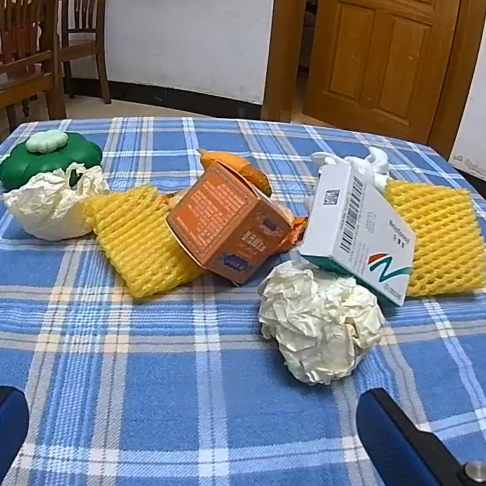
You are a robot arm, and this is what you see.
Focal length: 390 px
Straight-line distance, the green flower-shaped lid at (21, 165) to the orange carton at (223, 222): 20 cm.
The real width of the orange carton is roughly 6 cm.
